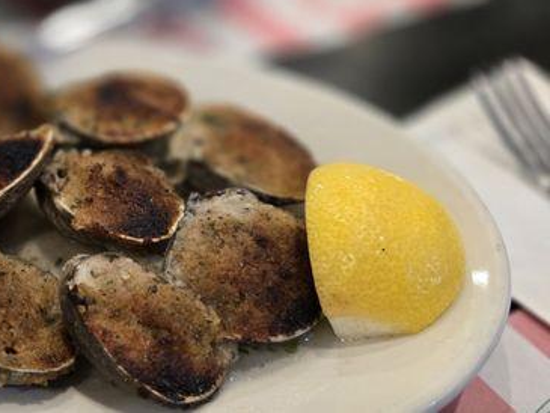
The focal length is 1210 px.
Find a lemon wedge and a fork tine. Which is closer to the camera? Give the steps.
Lemon wedge: at (380, 252), depth ~ 33.0 cm
Fork tine: at (504, 122), depth ~ 44.5 cm
Compare the depths: 33.0 < 44.5
Answer: lemon wedge
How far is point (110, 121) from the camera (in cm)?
39.4
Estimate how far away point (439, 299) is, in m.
0.334
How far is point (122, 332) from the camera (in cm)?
31.7
